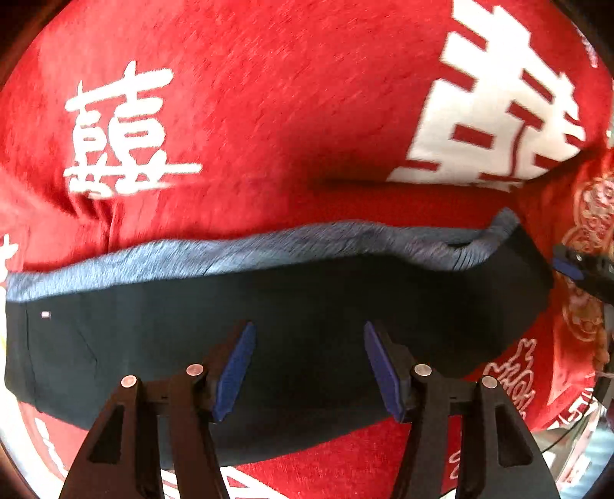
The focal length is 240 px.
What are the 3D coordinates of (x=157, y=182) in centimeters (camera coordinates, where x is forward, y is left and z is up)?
(20.7, 16.0, 8.5)

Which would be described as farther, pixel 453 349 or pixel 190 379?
pixel 453 349

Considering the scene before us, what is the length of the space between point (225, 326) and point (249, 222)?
0.325ft

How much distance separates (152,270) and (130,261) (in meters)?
0.03

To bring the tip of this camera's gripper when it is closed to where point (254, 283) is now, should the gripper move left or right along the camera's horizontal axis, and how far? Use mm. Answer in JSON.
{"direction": "left", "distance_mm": 44}

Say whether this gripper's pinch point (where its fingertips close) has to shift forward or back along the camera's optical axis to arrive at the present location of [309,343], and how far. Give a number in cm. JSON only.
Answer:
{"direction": "forward", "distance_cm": 4.8}

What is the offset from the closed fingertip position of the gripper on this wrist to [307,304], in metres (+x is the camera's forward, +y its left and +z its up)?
(0.061, 0.001, 0.001)

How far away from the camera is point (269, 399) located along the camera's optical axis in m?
0.16

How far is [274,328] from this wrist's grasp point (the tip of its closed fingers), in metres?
0.06

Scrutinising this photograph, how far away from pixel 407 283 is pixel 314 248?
96 mm

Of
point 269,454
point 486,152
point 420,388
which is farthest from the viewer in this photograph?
point 486,152

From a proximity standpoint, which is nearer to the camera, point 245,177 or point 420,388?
point 420,388

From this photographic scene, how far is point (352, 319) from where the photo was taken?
19.2 centimetres

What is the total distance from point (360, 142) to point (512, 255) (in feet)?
0.92

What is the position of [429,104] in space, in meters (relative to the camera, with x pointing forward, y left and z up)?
(0.169, -0.115, 0.151)

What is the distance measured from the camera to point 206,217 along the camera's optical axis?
8.49 inches

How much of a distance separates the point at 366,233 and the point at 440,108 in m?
0.15

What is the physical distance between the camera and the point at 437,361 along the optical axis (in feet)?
0.64

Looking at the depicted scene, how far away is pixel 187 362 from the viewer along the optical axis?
6.36 inches

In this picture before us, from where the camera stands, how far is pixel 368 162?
226mm

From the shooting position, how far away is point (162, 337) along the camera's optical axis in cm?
16.6

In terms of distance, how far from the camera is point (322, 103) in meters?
0.17

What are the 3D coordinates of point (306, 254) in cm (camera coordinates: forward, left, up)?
(20.5, 0.1, 0.7)

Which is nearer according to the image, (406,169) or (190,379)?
(190,379)

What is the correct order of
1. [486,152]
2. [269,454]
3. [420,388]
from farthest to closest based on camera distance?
[486,152] > [269,454] > [420,388]

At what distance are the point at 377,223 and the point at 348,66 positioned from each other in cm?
14.5

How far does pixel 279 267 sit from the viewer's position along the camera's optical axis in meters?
0.20
